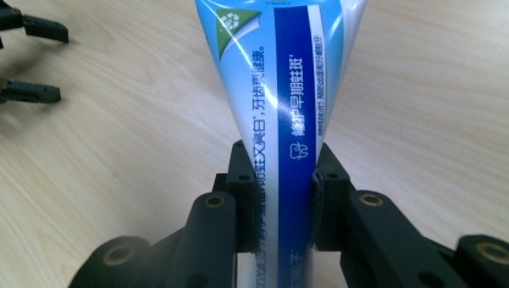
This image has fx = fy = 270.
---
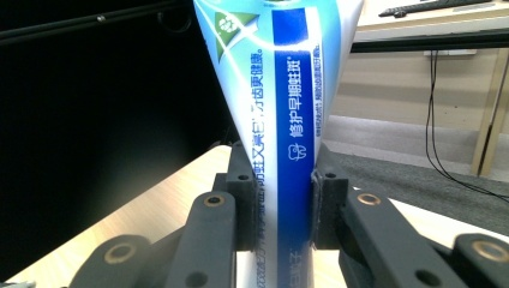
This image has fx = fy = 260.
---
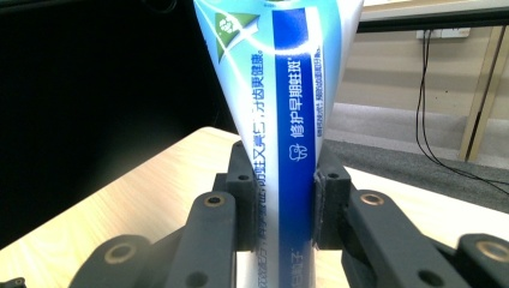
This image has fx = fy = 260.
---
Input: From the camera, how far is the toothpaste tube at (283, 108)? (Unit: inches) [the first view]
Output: The depth is 3.1 inches.
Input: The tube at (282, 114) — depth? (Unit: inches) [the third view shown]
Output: Estimated at 3.1 inches.
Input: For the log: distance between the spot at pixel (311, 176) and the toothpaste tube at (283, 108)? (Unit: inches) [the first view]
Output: Around 0.9 inches, point to point.
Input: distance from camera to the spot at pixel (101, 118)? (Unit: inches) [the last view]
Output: That's 46.2 inches.
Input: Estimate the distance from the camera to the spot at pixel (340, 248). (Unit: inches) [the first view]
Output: Maybe 3.1 inches.
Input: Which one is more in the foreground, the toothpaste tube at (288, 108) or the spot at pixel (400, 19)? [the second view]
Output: The toothpaste tube at (288, 108) is nearer.
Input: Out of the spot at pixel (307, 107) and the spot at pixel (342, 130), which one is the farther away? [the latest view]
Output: The spot at pixel (342, 130), by depth.
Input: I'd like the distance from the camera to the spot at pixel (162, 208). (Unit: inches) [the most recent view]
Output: The camera is 16.1 inches from the spot at pixel (162, 208).
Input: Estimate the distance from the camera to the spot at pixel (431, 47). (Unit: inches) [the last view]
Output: I'd estimate 42.4 inches.
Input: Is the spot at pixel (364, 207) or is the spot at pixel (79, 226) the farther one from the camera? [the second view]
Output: The spot at pixel (79, 226) is further.
